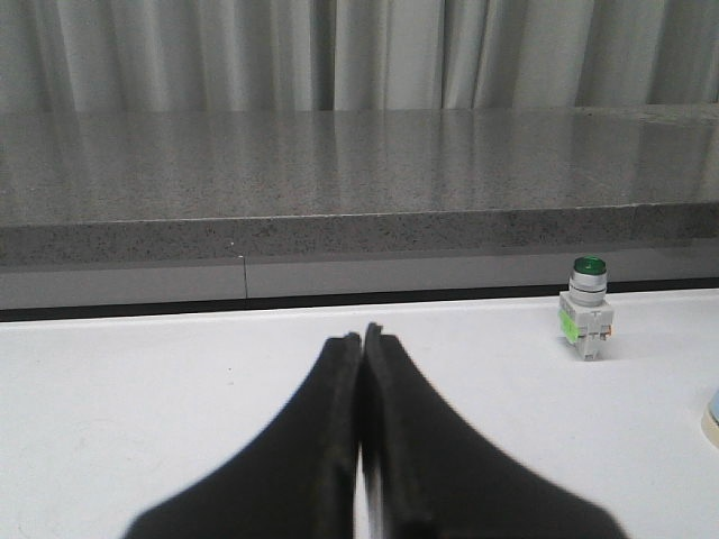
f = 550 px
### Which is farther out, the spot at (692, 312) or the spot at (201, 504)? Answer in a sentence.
For the spot at (692, 312) versus the spot at (201, 504), the deeper object is the spot at (692, 312).

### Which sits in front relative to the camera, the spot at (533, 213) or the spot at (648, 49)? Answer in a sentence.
Checking the spot at (533, 213) against the spot at (648, 49), the one with less depth is the spot at (533, 213).

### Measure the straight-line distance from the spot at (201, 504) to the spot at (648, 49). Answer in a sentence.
The distance of the spot at (201, 504) from the spot at (648, 49) is about 129.7 cm.

